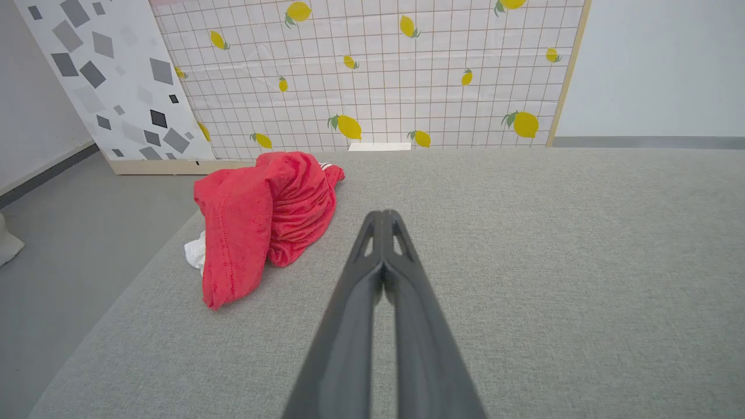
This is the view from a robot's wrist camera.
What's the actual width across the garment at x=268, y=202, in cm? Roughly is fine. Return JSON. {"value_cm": 11}
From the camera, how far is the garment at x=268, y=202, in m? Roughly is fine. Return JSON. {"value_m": 0.26}
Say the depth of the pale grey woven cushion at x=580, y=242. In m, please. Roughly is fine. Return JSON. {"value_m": 0.28}
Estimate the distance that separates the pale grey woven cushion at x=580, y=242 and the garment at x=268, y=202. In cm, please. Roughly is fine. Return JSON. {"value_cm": 31}
